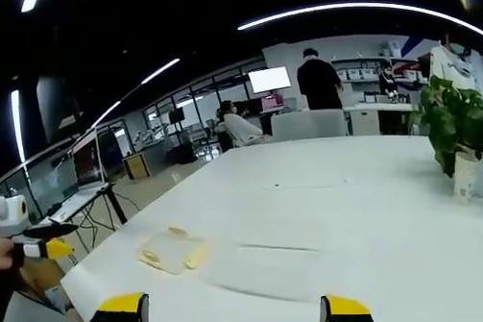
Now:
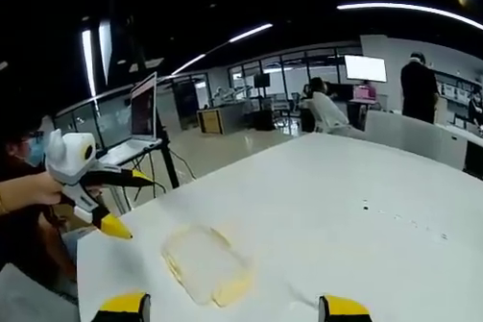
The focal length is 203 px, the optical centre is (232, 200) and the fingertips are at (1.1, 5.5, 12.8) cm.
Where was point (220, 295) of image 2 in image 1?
[190, 262]
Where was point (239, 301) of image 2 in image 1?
[205, 261]
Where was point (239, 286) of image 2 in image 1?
[202, 254]
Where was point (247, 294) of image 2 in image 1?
[208, 256]
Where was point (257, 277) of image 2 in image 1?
[212, 245]
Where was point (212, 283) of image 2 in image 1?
[182, 259]
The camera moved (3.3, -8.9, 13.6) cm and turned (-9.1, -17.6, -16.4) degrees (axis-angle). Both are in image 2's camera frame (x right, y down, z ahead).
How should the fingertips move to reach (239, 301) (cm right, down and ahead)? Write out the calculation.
Same point in image 1: (205, 261)
Lens distortion: too large to triangulate
Depth by eye ≈ 26.2 cm
Right of the camera ≈ 1.0 cm
Down from the camera ≈ 14.2 cm
From the fingertips = (right, down, depth) − fingertips = (1.0, 14.2, 26.2) − (1.1, 5.5, 12.8) = (-0.1, 8.7, 13.4) cm
Would the fingertips close on that exact spot? no
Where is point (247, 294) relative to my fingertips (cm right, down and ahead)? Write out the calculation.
Same point in image 1: (208, 256)
Lens distortion: too large to triangulate
Depth by eye ≈ 27.0 cm
Right of the camera ≈ 2.1 cm
Down from the camera ≈ 13.6 cm
From the fingertips = (right, down, depth) − fingertips = (2.1, 13.6, 27.0) − (1.1, 5.5, 12.8) = (1.0, 8.1, 14.2) cm
Would the fingertips close on that exact spot? no
